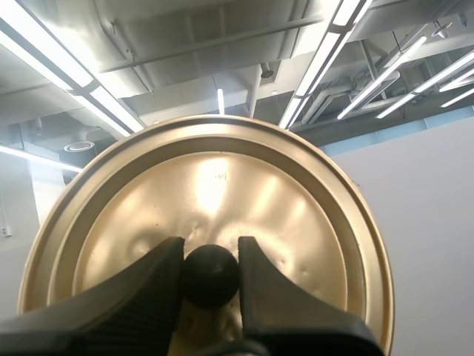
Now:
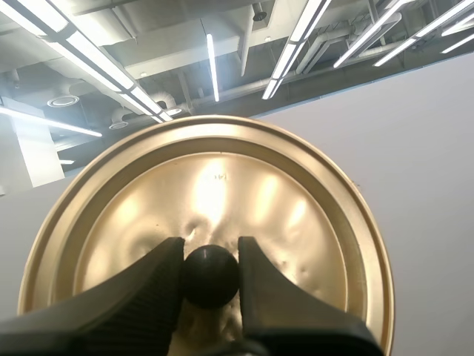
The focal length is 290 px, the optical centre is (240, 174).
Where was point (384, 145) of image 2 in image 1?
[383, 202]
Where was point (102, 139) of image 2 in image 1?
hidden
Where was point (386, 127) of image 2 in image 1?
[385, 186]
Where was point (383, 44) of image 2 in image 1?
[384, 98]
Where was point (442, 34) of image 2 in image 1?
[440, 90]
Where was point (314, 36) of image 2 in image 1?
[318, 91]
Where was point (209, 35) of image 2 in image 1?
[219, 90]
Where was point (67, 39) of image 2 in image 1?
[90, 93]
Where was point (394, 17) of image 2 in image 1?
[393, 75]
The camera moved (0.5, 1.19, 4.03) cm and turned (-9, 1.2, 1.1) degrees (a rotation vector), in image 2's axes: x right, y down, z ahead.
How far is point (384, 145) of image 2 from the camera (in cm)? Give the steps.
Same point in image 1: (383, 202)
Lens distortion: small
Without the rotation = (383, 202) rotated by (9, -1.2, -1.1) degrees = (375, 154)
Shift in x = 375 − 384 = -9 px, too small to triangulate
Depth by eye ≈ 47.7 cm
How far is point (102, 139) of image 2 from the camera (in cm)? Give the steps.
Same point in image 1: hidden, so can't triangulate
Depth by eye ≈ 439.7 cm
